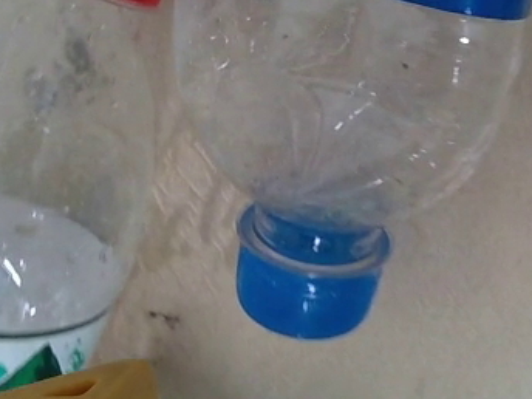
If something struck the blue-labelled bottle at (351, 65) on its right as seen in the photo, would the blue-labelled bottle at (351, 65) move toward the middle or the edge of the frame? The middle
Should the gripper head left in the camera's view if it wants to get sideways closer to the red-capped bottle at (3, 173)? Yes
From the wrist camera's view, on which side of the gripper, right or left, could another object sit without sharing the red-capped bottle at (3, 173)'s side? Right
